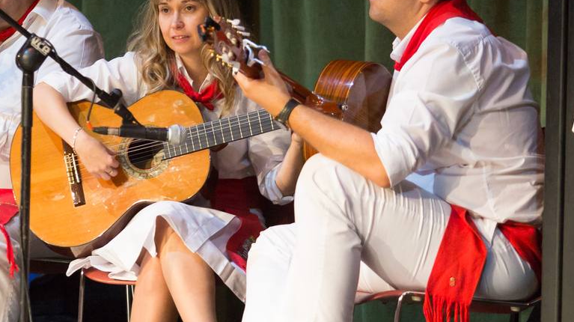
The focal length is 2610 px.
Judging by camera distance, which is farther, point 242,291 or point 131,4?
point 131,4

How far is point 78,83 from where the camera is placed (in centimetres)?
755

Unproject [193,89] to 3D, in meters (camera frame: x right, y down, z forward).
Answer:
(-0.26, -0.20, 7.38)

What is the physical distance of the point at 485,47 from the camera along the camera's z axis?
6.11 m

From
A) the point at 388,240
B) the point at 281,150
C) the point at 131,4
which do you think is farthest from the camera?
the point at 131,4

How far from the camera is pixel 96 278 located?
715 centimetres

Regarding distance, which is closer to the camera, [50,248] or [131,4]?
[50,248]

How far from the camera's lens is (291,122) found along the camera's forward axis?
597 centimetres

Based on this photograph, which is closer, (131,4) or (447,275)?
(447,275)

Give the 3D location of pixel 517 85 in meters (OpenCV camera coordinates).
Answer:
(0.55, -0.18, 6.26)

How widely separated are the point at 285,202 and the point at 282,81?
3.87 ft

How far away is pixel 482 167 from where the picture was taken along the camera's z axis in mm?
6178

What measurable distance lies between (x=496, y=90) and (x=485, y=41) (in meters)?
0.12

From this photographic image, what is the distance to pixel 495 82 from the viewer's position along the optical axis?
6.15 m

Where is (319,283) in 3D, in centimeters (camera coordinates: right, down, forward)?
(7, 26, 561)

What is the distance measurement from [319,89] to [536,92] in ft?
7.69

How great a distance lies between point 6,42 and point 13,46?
0.03m

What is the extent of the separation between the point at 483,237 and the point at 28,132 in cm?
108

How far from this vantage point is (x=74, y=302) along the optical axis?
9.95 m

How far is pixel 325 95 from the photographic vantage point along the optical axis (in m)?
6.46

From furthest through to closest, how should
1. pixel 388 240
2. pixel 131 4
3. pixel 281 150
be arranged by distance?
pixel 131 4, pixel 281 150, pixel 388 240

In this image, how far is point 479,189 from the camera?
242 inches

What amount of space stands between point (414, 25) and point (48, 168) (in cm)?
133
